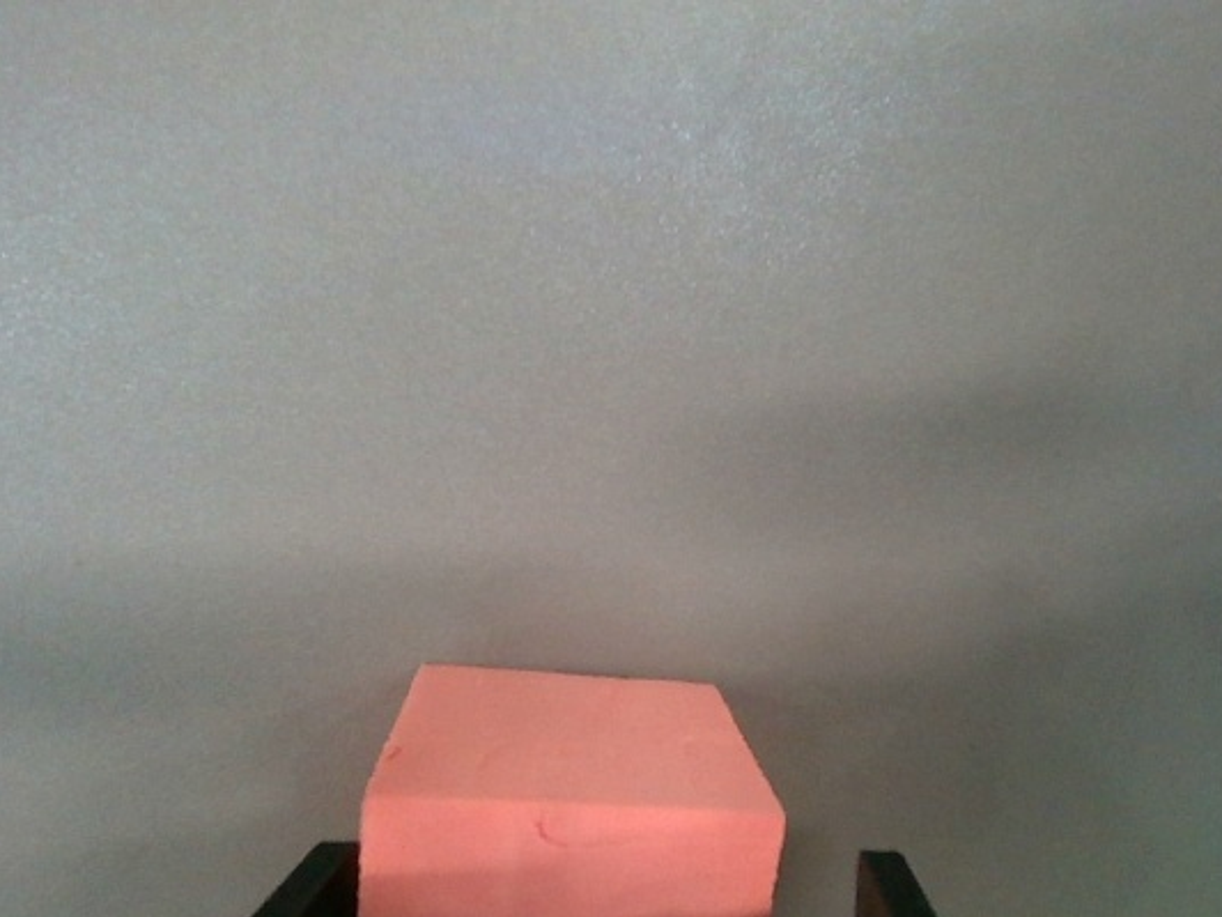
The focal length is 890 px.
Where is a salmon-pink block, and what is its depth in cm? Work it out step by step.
Pixel: (575, 833)
Edges: (362, 882), (770, 899)
Size in the image = √((770 − 362)² + (899 − 882)²) = 408 px
Physical size ≈ 6.0 cm
Depth = focal length × physical size ÷ size in the image = 890 × 6.0 ÷ 408 = 13.1 cm
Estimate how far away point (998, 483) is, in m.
0.189
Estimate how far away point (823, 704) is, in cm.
19.4
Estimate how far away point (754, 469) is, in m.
0.181
